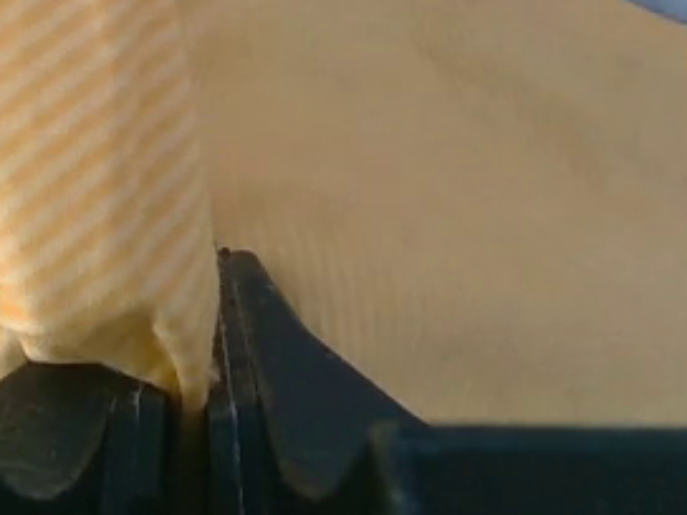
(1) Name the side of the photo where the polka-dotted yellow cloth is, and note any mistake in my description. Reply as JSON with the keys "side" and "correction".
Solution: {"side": "left", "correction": "The yellow cloth is striped, not polka-dotted."}
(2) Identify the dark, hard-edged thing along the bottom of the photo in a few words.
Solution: Part of the black gripper
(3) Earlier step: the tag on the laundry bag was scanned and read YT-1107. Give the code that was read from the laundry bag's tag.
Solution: YT-1107
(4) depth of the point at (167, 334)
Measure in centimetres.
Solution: 9.7
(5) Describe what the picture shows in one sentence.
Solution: Black gripper parts run along the bottom, with a yellow-and-white striped cloth bunched against them at the left and a large beige surface filling most of the view behind.
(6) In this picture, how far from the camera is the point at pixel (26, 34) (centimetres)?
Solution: 9.5
